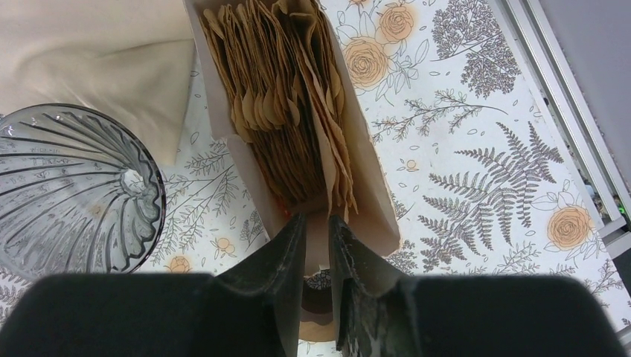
**Question:** Now determine: the surface at (x=600, y=227) or the surface at (x=45, y=224), which is farther from the camera? Tell me briefly.
**Answer:** The surface at (x=600, y=227) is deeper.

**Question:** Estimate depth: the surface at (x=183, y=96). [centimetres] Tell me briefly.
**Answer:** Approximately 24.6 cm.

**Question:** Next: the surface at (x=514, y=175) or the surface at (x=353, y=287), which is closer to the camera? Tell me briefly.
**Answer:** The surface at (x=353, y=287) is in front.

**Question:** Let me know the depth of the surface at (x=190, y=234). [centimetres] Tell me briefly.
**Answer:** Around 27.4 cm.

**Question:** Where along the depth axis is the surface at (x=583, y=258), counting from the camera, in centimetres? Tell me briefly.
**Answer:** 29.5 cm or so.

